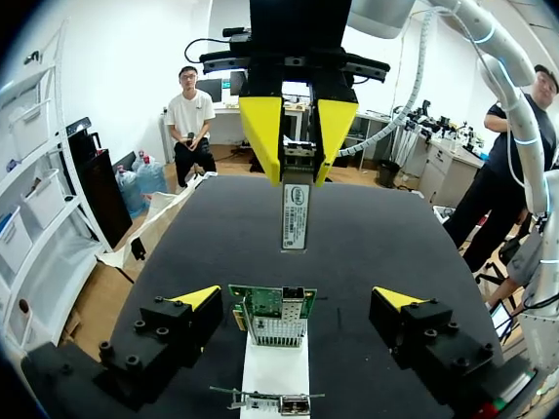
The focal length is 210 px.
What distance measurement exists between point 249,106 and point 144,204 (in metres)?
2.055

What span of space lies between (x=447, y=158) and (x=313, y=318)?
72.14 inches

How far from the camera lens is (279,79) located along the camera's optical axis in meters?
0.102

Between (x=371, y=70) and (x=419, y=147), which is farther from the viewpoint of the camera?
(x=419, y=147)

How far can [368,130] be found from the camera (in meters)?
2.250

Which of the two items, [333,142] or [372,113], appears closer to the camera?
[333,142]

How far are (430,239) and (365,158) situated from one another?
2.473m

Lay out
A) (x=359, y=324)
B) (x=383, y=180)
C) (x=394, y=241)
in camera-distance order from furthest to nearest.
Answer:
(x=383, y=180) → (x=394, y=241) → (x=359, y=324)

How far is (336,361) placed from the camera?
0.206m

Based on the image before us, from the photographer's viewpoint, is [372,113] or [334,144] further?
[372,113]

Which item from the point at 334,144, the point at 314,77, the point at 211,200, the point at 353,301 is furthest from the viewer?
the point at 211,200

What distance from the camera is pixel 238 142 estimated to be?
9.169ft

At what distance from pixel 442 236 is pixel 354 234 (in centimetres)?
25.7

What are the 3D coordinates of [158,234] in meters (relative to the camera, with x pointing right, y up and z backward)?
(-0.425, -0.083, -0.627)

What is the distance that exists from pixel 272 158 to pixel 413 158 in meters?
2.393

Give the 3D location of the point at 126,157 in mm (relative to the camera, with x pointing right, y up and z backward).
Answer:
(-1677, 573, -1727)

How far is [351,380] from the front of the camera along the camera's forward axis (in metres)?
0.181

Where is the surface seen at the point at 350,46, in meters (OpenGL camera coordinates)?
(0.855, 2.114, -1.895)

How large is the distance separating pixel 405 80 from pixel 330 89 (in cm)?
301.4

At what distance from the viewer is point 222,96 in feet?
8.364

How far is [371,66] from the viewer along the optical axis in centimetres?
11.5

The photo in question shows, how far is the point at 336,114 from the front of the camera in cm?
8.7

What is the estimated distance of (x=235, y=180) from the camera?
0.575 metres
